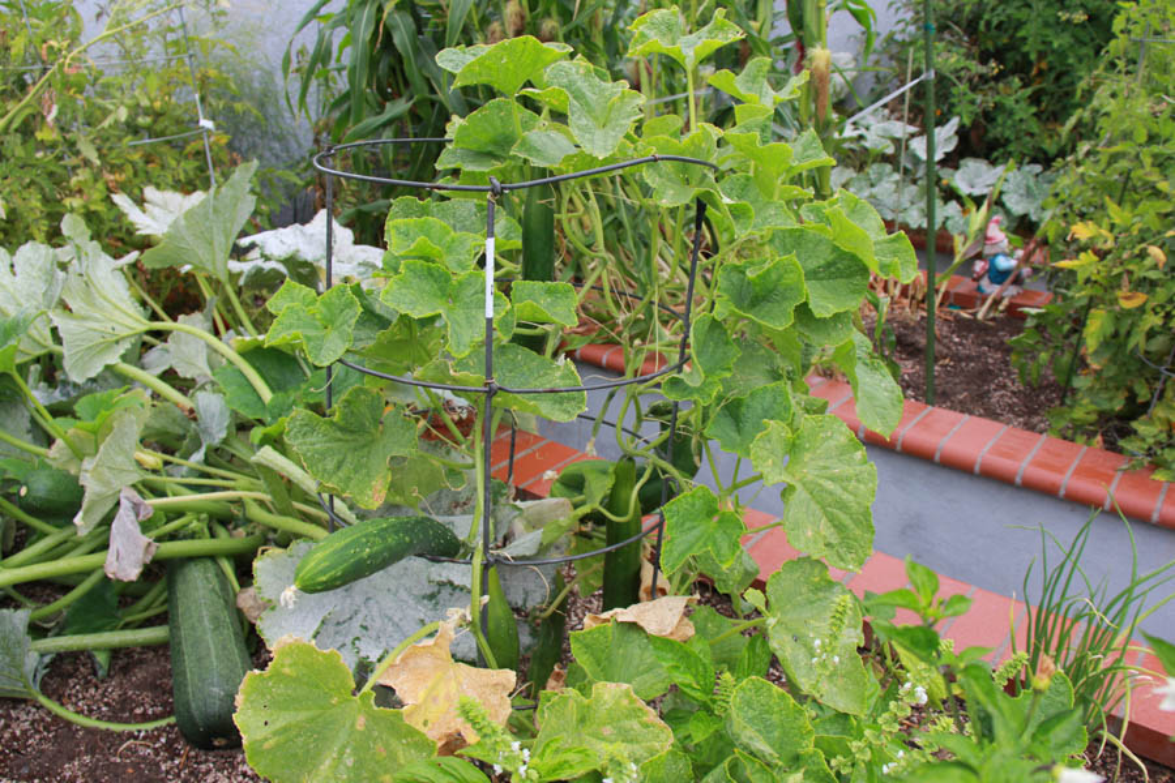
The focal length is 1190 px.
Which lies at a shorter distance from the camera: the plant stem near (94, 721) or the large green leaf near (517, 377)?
large green leaf
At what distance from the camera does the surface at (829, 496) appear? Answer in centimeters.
102.3
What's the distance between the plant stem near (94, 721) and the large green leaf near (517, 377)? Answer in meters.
0.658
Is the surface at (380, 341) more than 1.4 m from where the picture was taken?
no
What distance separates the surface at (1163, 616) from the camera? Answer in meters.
1.609
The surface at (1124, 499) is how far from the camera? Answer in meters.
1.726
